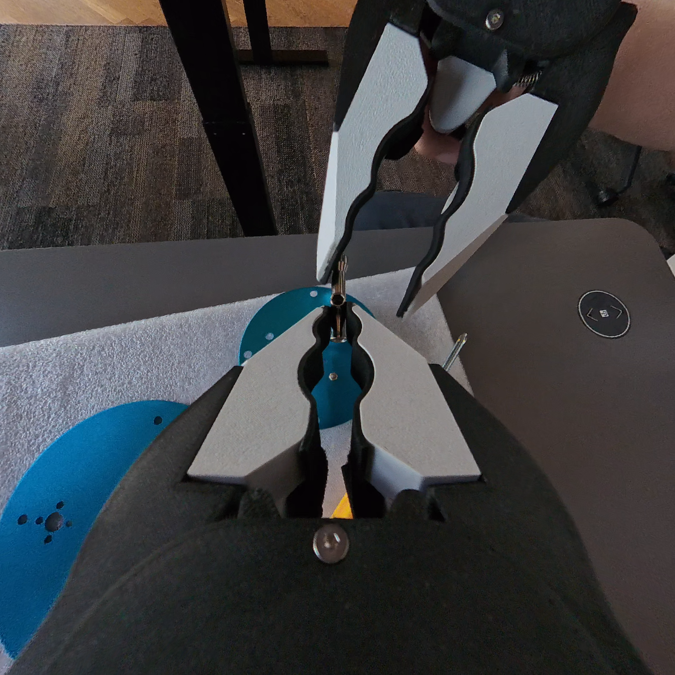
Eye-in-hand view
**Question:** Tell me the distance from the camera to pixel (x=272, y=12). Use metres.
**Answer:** 1.42

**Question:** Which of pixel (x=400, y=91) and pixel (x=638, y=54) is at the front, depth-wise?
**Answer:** pixel (x=400, y=91)

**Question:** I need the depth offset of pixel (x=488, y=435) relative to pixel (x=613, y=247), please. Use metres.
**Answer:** -0.14

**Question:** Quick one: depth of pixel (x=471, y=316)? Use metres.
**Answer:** 0.19

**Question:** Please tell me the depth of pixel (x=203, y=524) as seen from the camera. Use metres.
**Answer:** 0.06

